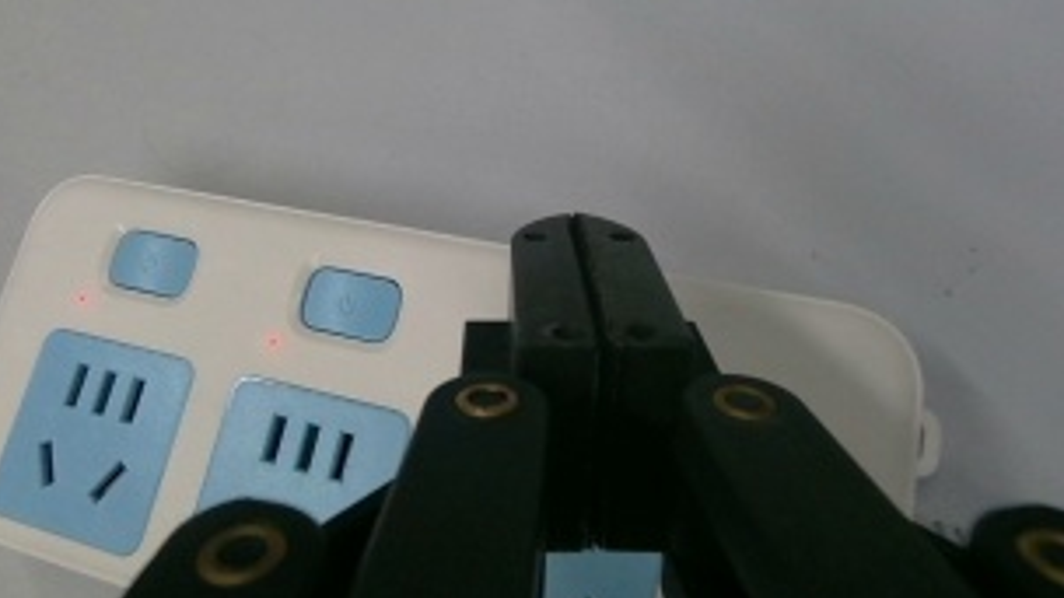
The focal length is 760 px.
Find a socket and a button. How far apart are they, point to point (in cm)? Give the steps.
Socket: pixel (78, 473), depth ~ 13.4 cm
Button: pixel (351, 299), depth ~ 13.3 cm
Gap in the image plane ~ 5.8 cm
Depth gap = 13.4 - 13.3 = 0.1 cm
Distance = sqrt(gap in the image plane**2 + depth gap**2) = sqrt(5.8**2 + 0.1**2) = 5.8 cm
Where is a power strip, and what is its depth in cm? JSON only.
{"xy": [222, 344], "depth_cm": 13.5}
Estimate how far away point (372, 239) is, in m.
0.136
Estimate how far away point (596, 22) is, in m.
0.169
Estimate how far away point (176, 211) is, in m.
0.147
